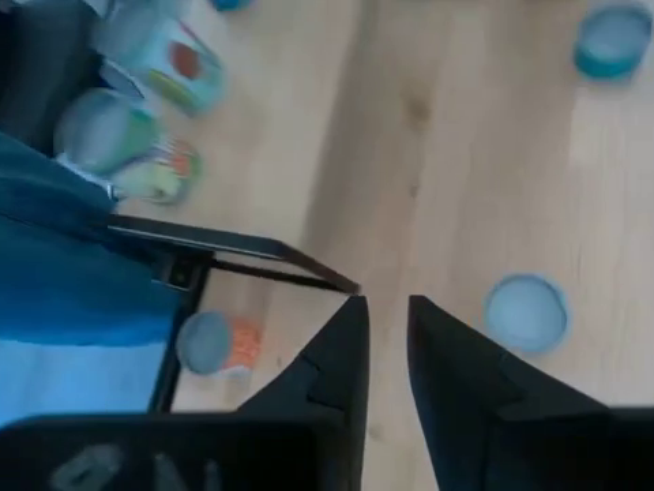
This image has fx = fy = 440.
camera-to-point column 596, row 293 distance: 0.37 m
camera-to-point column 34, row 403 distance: 1.73 m
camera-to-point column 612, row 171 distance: 0.39 m
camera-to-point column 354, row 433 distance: 0.06 m
